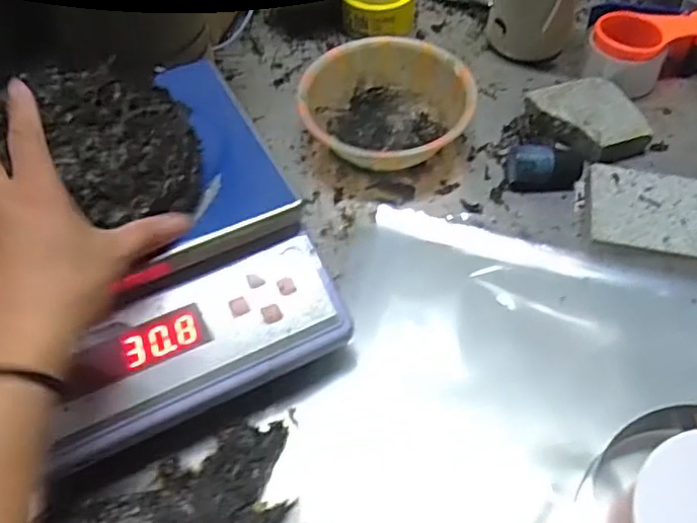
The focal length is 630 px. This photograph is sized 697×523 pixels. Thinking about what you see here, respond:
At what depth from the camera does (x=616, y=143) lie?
26.05 inches

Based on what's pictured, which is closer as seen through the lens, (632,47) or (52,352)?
(52,352)

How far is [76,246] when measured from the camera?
352 millimetres

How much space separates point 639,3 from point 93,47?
715mm

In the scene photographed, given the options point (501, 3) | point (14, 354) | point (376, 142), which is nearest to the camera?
point (14, 354)

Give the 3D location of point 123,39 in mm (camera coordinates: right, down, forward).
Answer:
(-240, -237, 683)

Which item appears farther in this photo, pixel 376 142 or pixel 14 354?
pixel 376 142

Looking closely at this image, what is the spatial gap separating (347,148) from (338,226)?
8.2 cm

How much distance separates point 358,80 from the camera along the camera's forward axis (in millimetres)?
726

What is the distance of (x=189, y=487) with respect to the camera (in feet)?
1.502

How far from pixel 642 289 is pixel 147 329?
1.409 ft

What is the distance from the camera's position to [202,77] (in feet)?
1.938

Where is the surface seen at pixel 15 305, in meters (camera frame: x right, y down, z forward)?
(-0.169, 0.022, 0.327)

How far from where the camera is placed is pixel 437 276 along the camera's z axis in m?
0.585

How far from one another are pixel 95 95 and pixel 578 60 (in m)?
0.570

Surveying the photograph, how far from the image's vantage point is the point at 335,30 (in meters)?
0.826

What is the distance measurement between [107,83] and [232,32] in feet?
1.077

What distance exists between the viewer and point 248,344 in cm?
48.7

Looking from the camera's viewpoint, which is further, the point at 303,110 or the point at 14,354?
the point at 303,110

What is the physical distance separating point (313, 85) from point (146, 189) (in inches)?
10.69

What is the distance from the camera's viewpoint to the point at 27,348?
31.5cm

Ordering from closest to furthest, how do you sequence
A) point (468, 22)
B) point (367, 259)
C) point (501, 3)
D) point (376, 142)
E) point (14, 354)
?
point (14, 354), point (367, 259), point (376, 142), point (501, 3), point (468, 22)

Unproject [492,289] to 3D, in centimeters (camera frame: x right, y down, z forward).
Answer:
(13.2, 2.6, 57.6)
